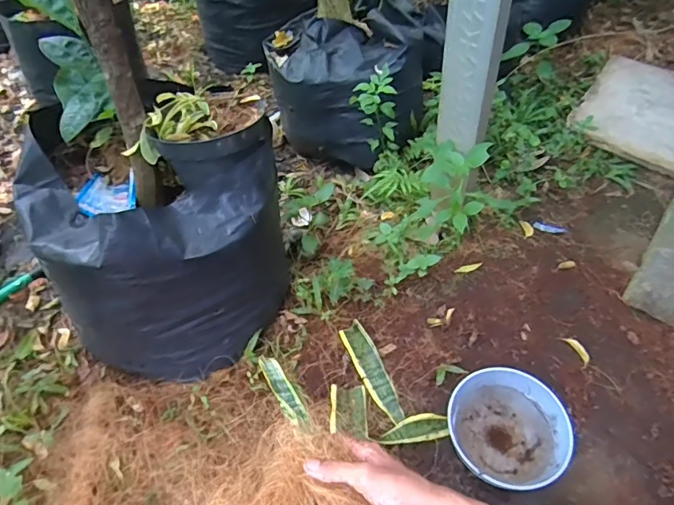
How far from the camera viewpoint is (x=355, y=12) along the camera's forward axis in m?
1.104

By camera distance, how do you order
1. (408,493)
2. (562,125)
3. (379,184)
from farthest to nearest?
(562,125), (379,184), (408,493)

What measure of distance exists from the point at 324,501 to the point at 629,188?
946 mm

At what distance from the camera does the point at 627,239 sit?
0.907m

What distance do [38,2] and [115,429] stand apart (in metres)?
0.542

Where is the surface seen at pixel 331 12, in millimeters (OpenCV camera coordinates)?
(-10, -477, 942)

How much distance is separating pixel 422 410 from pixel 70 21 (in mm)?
675

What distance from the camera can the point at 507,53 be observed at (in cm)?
126.0

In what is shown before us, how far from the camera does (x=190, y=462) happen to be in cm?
62.4

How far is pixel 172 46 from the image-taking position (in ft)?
4.959

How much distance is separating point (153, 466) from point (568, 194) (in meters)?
0.929

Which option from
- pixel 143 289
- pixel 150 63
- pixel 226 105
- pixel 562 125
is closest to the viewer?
pixel 143 289

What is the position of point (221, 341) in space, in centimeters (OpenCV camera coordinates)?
(-17.0, 13.1, 69.8)

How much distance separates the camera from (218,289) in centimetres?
62.0

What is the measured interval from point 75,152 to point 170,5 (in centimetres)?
127.2

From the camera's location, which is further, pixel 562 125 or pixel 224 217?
pixel 562 125

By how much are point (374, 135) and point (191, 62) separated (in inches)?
30.44

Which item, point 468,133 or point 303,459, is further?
point 468,133

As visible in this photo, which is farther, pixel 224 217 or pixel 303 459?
pixel 224 217

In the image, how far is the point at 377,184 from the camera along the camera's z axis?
0.950 meters

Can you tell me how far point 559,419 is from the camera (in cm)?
60.8

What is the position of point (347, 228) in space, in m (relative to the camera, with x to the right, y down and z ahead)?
(0.021, -0.047, 0.941)

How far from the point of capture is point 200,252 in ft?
1.848
